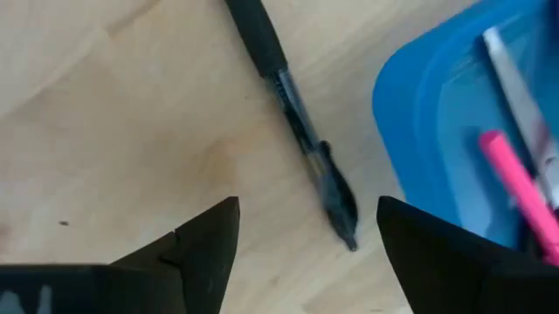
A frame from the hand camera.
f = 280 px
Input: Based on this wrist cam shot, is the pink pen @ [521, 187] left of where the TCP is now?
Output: No.
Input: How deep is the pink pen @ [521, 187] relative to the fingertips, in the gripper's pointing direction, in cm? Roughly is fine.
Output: That'd be 2 centimetres.
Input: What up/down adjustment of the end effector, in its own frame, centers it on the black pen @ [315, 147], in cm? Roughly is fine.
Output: You'd move 2 centimetres up.
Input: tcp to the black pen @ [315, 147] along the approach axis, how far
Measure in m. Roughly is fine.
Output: Roughly 0.01 metres.
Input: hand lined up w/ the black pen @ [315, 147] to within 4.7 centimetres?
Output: Yes.
